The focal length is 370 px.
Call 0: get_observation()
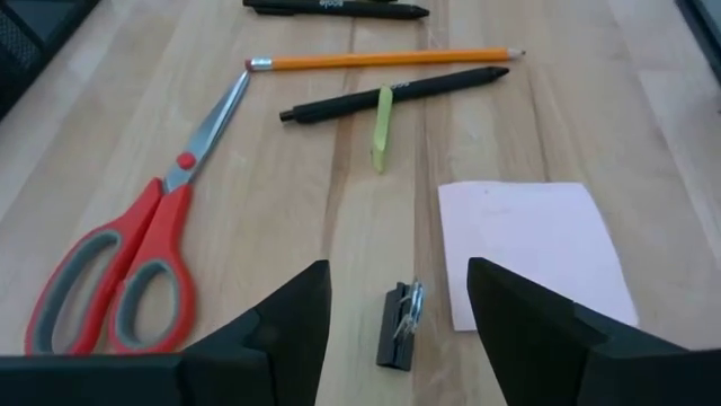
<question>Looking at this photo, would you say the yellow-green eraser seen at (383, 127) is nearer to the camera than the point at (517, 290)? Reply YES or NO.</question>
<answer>NO.</answer>
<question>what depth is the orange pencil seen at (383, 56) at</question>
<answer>Roughly 24.4 centimetres.</answer>
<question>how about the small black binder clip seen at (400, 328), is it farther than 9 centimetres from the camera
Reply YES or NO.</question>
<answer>YES.</answer>
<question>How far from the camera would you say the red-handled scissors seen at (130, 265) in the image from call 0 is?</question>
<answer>Roughly 18.5 centimetres.</answer>
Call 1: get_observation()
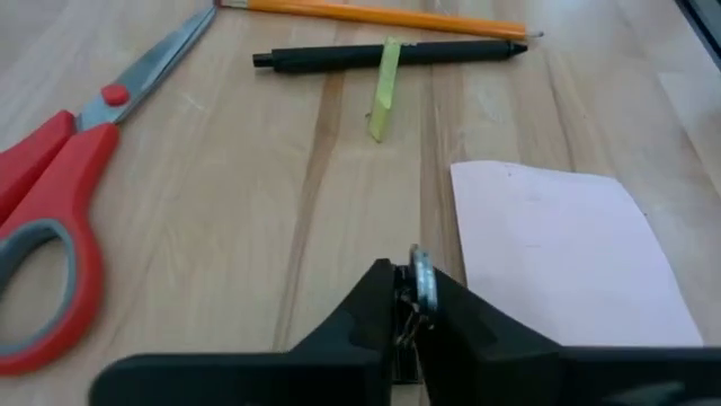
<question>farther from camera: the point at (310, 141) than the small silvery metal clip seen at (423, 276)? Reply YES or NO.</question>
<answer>YES.</answer>
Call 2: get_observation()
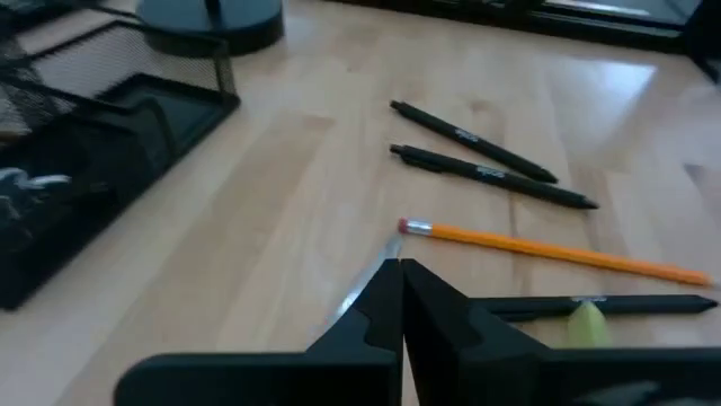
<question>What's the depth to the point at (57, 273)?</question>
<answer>Roughly 18.8 centimetres.</answer>
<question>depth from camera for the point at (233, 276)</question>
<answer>Roughly 19.3 centimetres.</answer>
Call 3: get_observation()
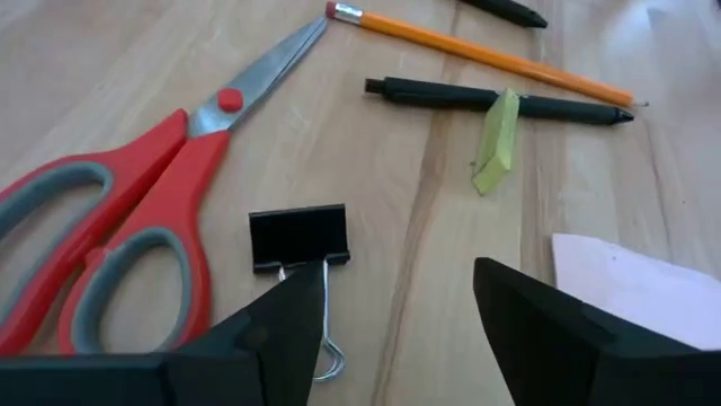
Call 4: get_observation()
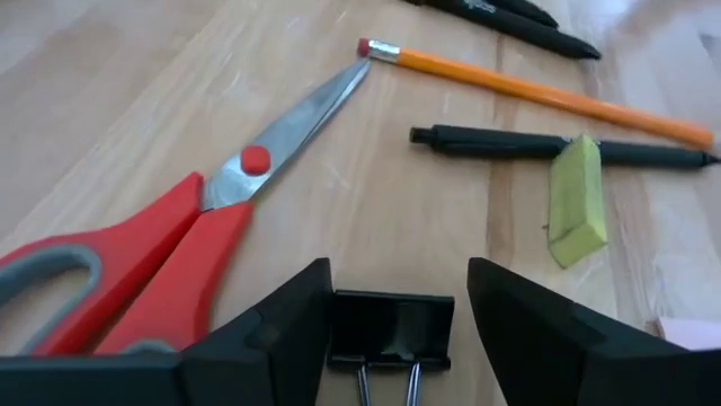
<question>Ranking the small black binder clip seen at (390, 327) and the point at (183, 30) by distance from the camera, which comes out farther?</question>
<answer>The point at (183, 30).</answer>
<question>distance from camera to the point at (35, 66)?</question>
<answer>Roughly 11.1 centimetres.</answer>
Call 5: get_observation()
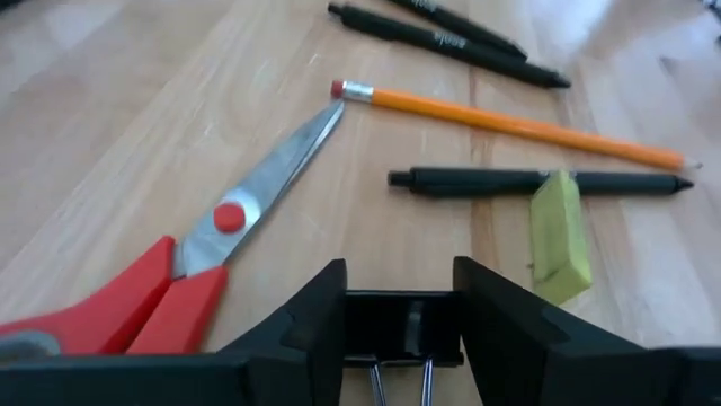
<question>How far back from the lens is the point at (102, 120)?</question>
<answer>Roughly 14.2 centimetres.</answer>
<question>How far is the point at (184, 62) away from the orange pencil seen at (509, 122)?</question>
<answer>Roughly 15.7 centimetres.</answer>
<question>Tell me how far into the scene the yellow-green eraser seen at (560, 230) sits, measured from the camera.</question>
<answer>Roughly 12.6 centimetres.</answer>
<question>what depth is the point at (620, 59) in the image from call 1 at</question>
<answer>Roughly 21.5 centimetres.</answer>
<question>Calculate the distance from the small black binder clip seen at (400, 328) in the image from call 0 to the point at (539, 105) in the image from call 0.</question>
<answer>Roughly 16.0 centimetres.</answer>
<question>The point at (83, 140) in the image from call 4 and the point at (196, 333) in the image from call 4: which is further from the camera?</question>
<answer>The point at (83, 140) in the image from call 4.</answer>
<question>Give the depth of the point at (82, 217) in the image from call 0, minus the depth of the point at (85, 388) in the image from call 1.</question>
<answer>10.1 centimetres.</answer>
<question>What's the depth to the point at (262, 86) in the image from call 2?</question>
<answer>Roughly 33.4 centimetres.</answer>
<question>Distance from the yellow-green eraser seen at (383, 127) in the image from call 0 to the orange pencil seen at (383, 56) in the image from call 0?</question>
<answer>Roughly 7.4 centimetres.</answer>
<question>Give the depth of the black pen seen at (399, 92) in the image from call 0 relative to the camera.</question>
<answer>Roughly 22.6 centimetres.</answer>
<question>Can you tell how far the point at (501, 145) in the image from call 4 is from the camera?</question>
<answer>Roughly 12.2 centimetres.</answer>
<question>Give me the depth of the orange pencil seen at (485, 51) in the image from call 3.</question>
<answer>Roughly 19.8 centimetres.</answer>
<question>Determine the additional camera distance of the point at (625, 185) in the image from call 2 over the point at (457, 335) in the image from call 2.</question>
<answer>Roughly 20.5 centimetres.</answer>
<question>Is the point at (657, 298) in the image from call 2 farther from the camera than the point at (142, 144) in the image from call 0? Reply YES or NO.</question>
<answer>NO.</answer>
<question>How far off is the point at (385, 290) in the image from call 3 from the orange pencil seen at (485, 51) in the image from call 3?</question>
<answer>Roughly 14.6 centimetres.</answer>
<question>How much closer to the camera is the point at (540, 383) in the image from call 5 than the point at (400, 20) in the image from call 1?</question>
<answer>14.5 centimetres.</answer>
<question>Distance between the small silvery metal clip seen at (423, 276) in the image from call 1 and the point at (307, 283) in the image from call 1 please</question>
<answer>Roughly 5.2 centimetres.</answer>
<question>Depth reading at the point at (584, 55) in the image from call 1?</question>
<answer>Roughly 21.3 centimetres.</answer>
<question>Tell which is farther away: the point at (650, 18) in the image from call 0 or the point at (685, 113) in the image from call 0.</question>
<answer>The point at (650, 18) in the image from call 0.</answer>
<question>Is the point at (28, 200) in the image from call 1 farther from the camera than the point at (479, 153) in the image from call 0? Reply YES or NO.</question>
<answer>NO.</answer>
